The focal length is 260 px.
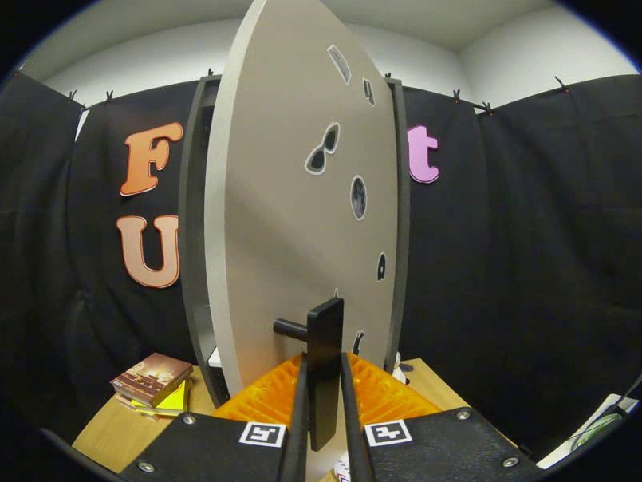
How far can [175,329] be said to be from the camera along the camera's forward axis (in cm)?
73.5

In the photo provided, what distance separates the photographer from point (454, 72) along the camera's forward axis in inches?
45.70

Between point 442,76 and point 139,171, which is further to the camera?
point 442,76

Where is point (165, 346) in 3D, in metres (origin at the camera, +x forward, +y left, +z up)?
(0.734, 0.554, -0.423)

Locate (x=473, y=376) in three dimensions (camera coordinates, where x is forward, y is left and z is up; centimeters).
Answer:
(96.0, -74.8, -76.0)

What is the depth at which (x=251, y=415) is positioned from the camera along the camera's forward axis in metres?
0.07

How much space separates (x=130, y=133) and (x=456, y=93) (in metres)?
1.49

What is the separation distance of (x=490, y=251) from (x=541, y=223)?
0.30 m

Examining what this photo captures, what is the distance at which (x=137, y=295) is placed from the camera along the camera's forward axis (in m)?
0.72

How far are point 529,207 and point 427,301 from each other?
61.0cm

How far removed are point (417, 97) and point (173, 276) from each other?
127.6 centimetres

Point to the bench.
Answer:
(116, 432)

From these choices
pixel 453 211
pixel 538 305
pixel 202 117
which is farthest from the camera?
pixel 453 211

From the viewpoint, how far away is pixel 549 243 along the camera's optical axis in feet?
2.25

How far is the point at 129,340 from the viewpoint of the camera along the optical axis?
0.71 meters

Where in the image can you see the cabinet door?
(296, 213)

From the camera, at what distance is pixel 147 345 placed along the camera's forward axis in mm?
726

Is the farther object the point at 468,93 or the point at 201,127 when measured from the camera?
the point at 468,93

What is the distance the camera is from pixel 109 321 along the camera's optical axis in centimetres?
68.8
